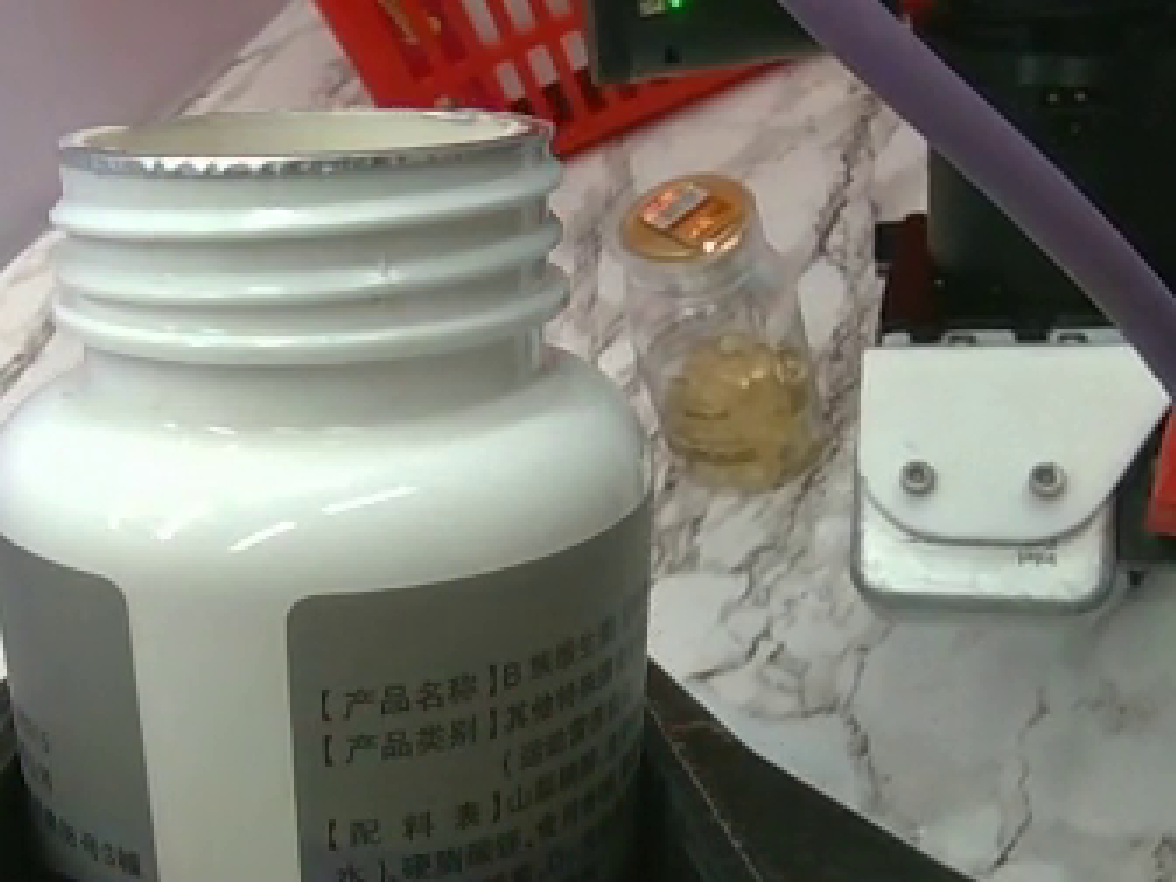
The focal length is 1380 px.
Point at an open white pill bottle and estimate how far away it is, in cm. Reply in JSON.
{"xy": [313, 701], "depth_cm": 8.5}
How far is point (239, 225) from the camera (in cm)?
8.1
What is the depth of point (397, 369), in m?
0.086
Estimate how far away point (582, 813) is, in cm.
9.8
